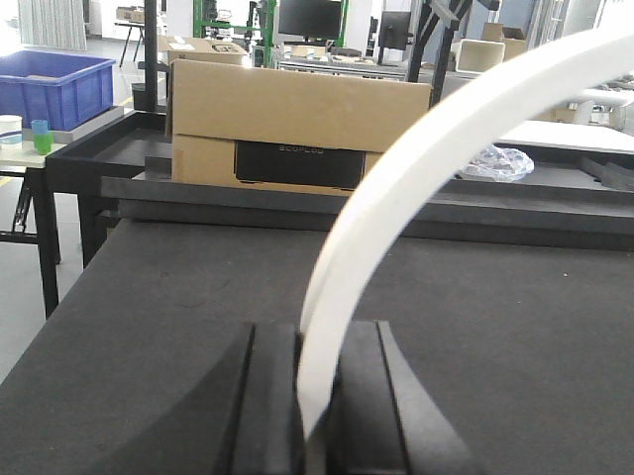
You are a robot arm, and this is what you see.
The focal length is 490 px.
Report the point-to-point distance between the spot at [607, 313] and the spot at [187, 439]. (in inches)
About 33.9 in.

Compare the spot at [626, 209] with the spot at [19, 422]: which one is closer to the camera?
The spot at [19, 422].

Camera-to-spot at [187, 439] range (inches)?
About 2.7 in.

Give the depth of the spot at [369, 162] relative to the camera. (in inches)
About 36.1 in.

Which is nearer to the camera, would you say: the spot at [69, 59] or the spot at [569, 399]?
The spot at [569, 399].

Determine the distance from the spot at [369, 162] to the spot at [626, 209]. (in inches)
About 28.0 in.

Report the point-to-point distance between the spot at [569, 399] and the spot at [69, 59]. (in inches)
About 65.4 in.

What distance separates the spot at [607, 313] from the camera (inches)?
About 30.1 in.

